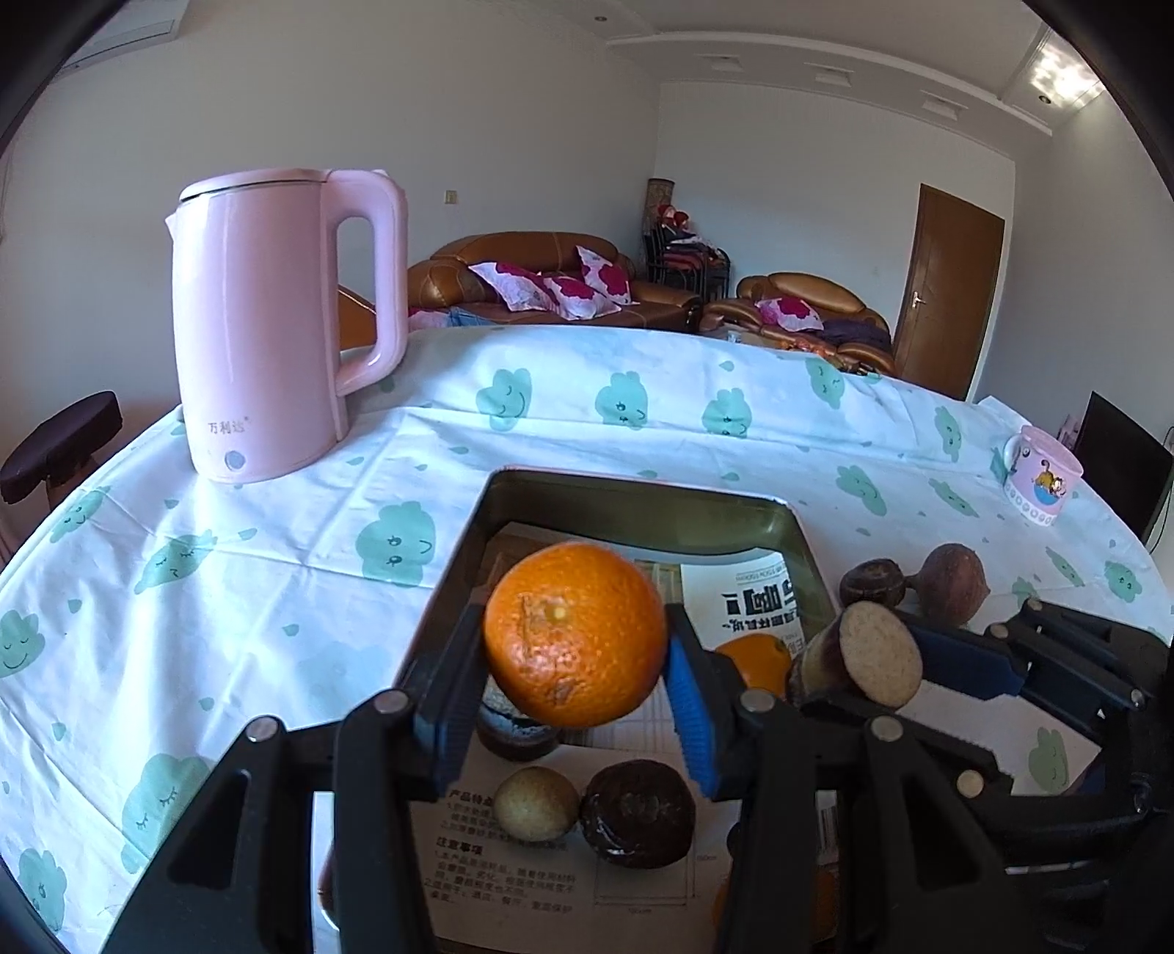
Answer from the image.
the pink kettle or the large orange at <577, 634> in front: The large orange
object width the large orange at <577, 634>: 4.2 cm
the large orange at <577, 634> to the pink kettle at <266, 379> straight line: 27.8 cm
